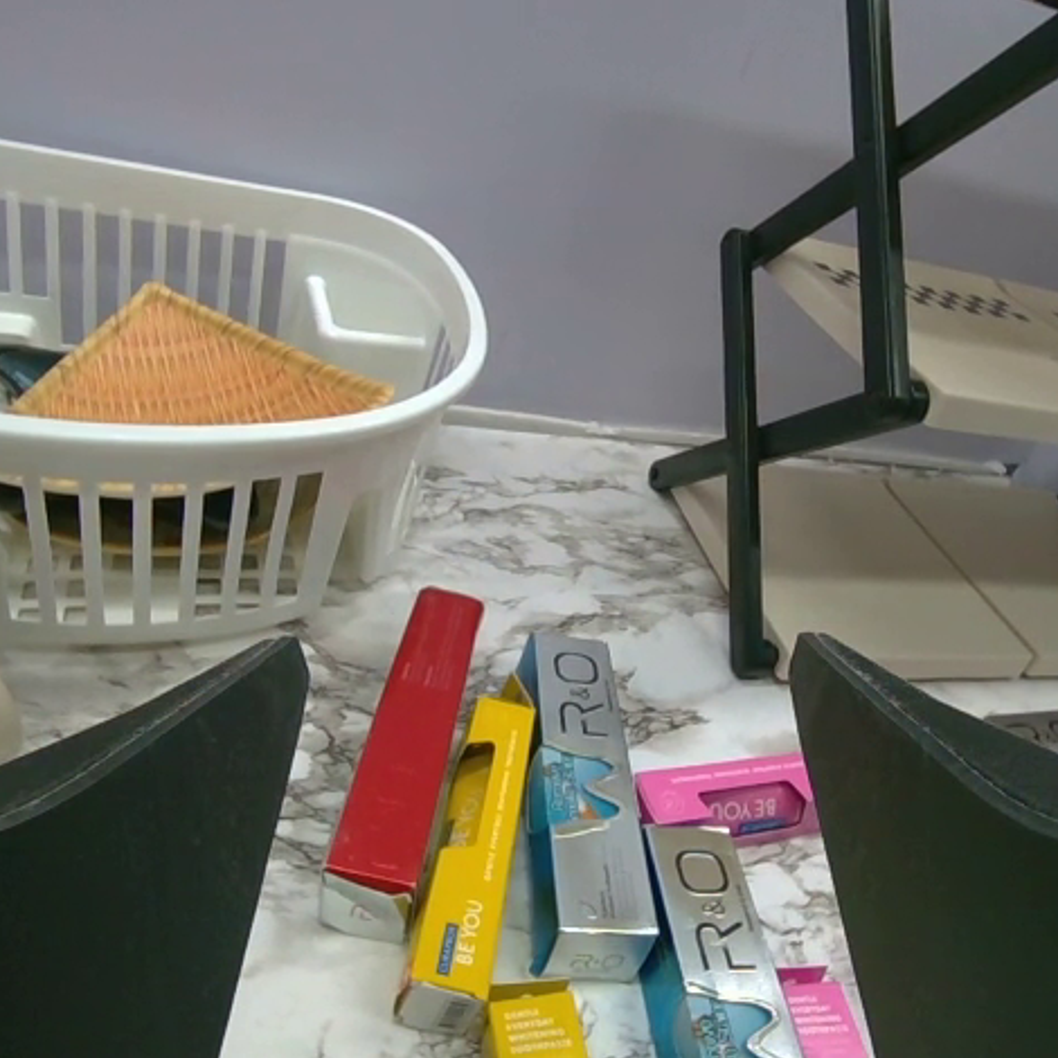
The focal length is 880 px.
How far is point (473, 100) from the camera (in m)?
0.641
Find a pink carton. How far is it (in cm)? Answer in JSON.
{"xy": [761, 800], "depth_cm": 48.7}
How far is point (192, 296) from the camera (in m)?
0.643
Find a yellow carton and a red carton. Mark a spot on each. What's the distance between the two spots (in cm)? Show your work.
Yellow carton: pixel (455, 930), depth ≈ 37.1 cm
Red carton: pixel (397, 791), depth ≈ 40.4 cm
Difference in the image plane ≈ 5.9 cm
Depth difference = 40.4 − 37.1 = 3.3 cm
Straight-line distance = √(difference in the image plane² + depth difference²) = √(5.9² + 3.3²) = 6.8 cm
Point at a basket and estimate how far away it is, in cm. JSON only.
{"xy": [140, 532], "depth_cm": 41.2}
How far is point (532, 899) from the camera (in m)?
0.426
